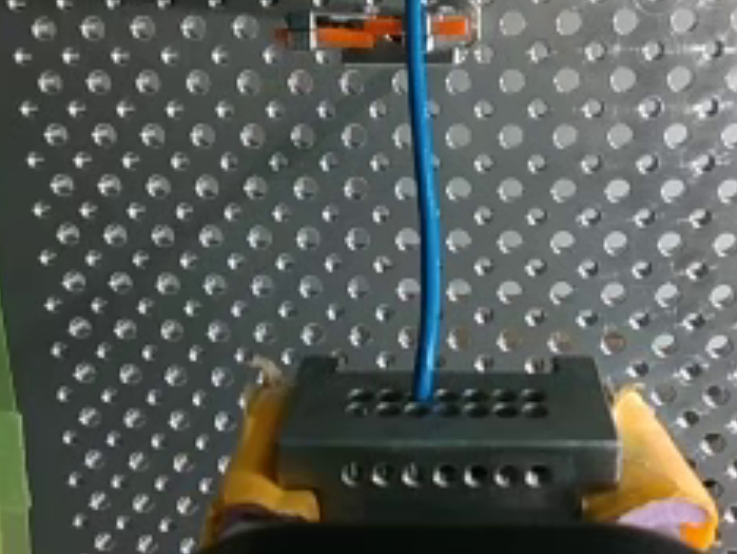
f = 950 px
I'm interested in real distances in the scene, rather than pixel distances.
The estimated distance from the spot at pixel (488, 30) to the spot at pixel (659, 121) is 7.0 centimeters.
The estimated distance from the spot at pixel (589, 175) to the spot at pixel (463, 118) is 5.2 centimeters.
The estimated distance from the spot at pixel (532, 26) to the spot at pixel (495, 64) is 1.9 centimeters.
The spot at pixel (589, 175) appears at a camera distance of 35.0 centimeters.
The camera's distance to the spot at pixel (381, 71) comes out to 35.6 centimeters.
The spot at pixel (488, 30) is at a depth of 34.5 centimeters.
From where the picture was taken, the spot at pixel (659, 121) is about 34.1 centimeters away.
